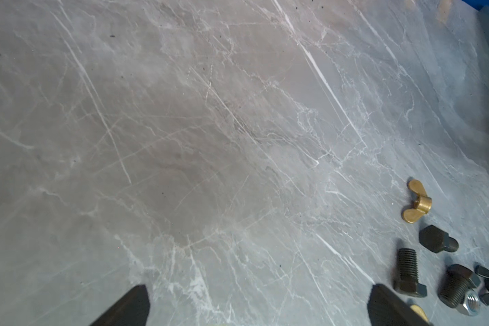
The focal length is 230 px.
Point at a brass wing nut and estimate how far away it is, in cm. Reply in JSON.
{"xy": [422, 206], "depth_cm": 25.2}
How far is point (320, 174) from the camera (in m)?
0.230
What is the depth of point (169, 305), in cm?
16.4
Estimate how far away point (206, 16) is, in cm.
22.7
